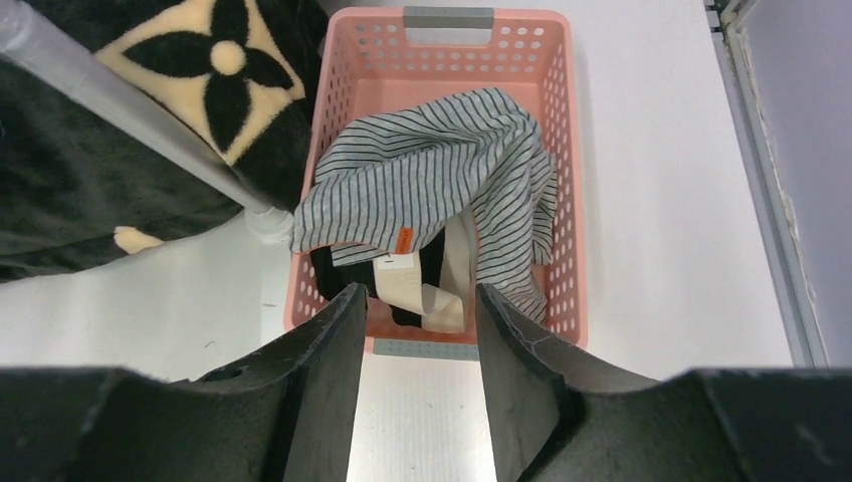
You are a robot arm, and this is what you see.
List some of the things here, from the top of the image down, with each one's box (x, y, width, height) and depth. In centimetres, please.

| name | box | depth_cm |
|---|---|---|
| black floral blanket | [0, 0, 328, 282] | 32.1 |
| white metal pole | [0, 0, 274, 215] | 18.1 |
| pink plastic basket | [284, 7, 304, 343] | 43.7 |
| striped cloth | [291, 88, 266, 234] | 29.6 |
| black cloth | [309, 229, 136, 98] | 33.7 |

